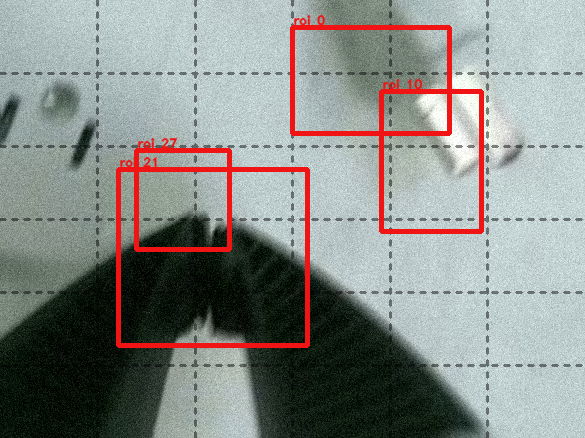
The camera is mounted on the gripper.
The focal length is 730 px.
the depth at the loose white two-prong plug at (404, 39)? 11.1 centimeters.
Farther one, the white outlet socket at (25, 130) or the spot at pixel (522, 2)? The spot at pixel (522, 2).
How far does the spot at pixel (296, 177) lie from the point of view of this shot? 13.3 centimeters.
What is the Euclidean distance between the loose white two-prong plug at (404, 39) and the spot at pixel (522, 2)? 3.5 centimeters.
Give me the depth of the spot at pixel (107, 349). 9.7 centimeters.
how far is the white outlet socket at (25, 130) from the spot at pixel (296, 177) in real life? 5.1 centimeters.
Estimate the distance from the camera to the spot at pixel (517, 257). 14.3 centimeters.
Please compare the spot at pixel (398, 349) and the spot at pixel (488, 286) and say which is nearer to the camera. The spot at pixel (398, 349).
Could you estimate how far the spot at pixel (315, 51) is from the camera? 12.8 centimeters.
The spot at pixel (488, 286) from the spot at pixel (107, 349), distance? 7.8 centimeters.
